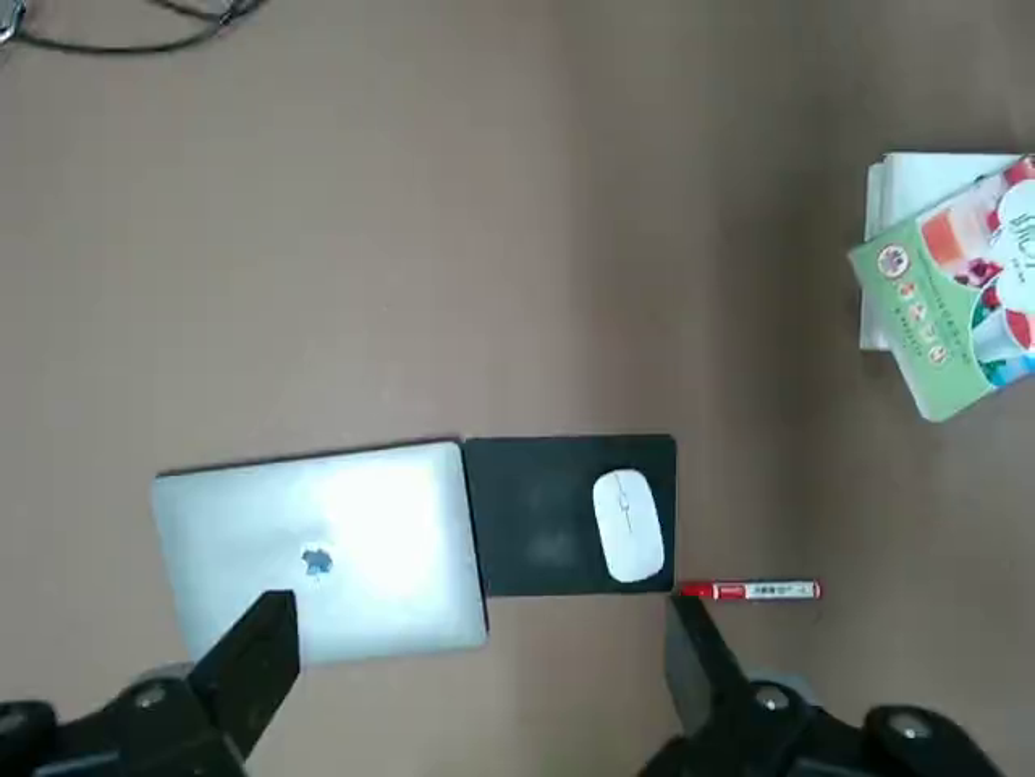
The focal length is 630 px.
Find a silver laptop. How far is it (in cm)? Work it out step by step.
Position in the image: (364, 533)
Endpoints: (171, 579), (473, 542)
Size in the image = sqrt((473 - 171)^2 + (579 - 542)^2) = 304 px
True size ≈ 30.3 cm
Distance = focal length * true size / size in the image = 630 * 30.3 / 304 = 62.8 cm
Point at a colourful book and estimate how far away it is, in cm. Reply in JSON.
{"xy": [946, 275], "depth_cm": 55.2}
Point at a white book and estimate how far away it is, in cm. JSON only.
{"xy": [908, 182], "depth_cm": 55.0}
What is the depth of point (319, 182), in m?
0.576
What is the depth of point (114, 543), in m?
0.619
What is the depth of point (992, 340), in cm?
55.9
